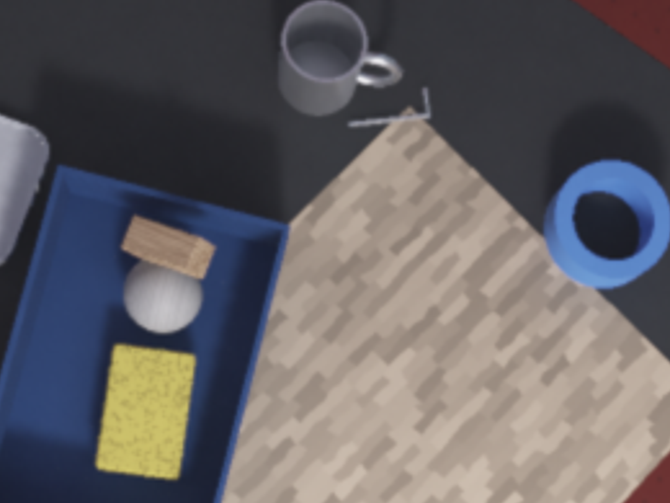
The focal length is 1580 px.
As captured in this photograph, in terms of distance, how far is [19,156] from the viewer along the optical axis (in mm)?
1426

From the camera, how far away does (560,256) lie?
56.04 inches

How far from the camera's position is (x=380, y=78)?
143.6 centimetres

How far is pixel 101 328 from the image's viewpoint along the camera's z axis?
1.40 metres

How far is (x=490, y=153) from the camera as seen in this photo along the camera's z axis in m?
1.47

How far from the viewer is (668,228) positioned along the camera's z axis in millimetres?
1414
